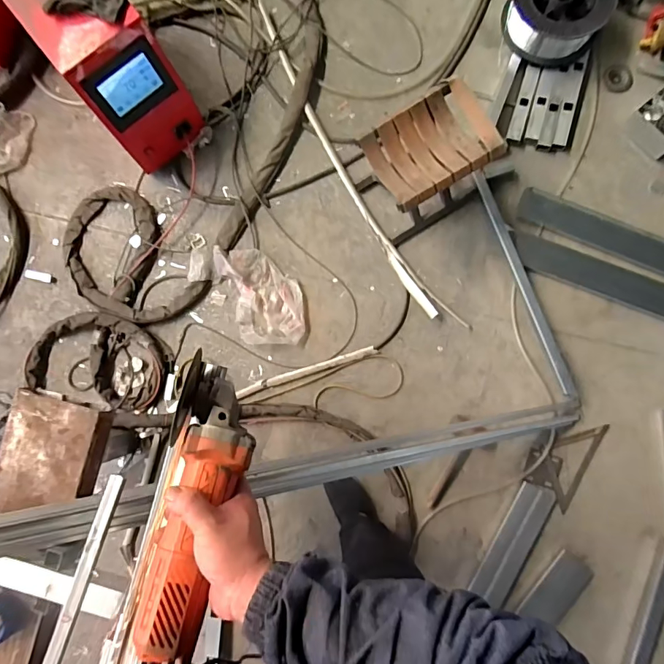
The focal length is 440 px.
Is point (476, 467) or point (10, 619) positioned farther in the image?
point (476, 467)

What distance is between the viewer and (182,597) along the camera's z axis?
0.391 meters

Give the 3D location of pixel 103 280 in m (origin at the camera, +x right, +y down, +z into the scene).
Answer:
(-0.744, -0.165, 1.407)

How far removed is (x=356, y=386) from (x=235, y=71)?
1109 millimetres

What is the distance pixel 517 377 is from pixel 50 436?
1.194 metres

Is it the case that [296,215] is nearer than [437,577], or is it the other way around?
[437,577]

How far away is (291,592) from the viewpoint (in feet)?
1.172

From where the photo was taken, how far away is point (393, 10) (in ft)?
4.864

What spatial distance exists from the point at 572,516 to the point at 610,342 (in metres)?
0.534

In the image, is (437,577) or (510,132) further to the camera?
(510,132)

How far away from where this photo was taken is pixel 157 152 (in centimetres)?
134.9

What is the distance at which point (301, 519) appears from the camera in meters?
1.293

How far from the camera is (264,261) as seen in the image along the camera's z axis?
4.507 ft

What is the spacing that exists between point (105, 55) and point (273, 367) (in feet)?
3.060

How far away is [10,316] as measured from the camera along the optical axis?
54.37 inches

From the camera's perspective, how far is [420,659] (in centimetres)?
32.4

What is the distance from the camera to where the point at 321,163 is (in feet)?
4.656

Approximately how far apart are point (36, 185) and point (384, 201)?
1.142 meters

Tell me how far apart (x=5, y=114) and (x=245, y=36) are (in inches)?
32.33

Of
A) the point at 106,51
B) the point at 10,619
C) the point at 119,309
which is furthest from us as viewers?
the point at 119,309

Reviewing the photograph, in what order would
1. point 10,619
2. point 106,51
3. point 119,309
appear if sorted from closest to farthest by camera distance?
point 10,619 < point 106,51 < point 119,309

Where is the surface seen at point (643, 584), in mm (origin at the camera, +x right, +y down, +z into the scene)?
(875, 715, 1215)

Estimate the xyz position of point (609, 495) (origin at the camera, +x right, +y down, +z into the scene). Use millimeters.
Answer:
(799, 475, 1254)
